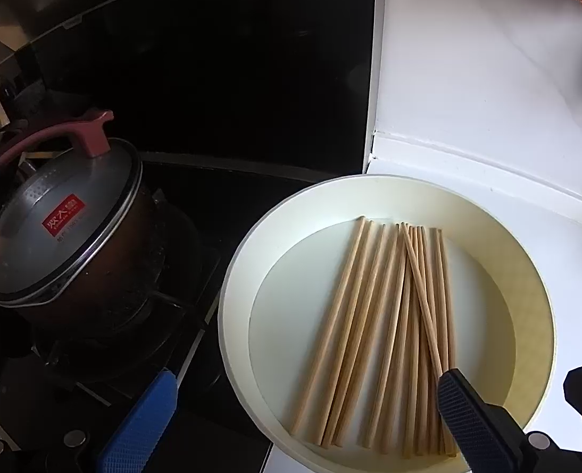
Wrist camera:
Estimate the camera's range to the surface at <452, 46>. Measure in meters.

0.322 meters

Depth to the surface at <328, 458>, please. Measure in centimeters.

21.0 centimeters

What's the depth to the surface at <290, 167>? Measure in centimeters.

45.5 centimeters

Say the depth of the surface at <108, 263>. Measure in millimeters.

224 millimeters

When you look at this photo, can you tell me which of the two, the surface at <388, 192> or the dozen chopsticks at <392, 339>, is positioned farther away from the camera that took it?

the surface at <388, 192>

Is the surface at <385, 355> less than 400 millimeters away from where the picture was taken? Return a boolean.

true

